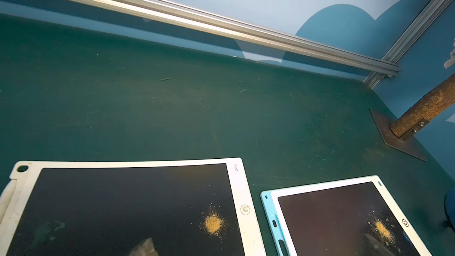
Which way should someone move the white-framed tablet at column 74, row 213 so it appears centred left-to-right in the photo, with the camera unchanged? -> Right
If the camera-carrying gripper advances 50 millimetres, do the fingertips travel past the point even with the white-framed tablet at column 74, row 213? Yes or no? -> No
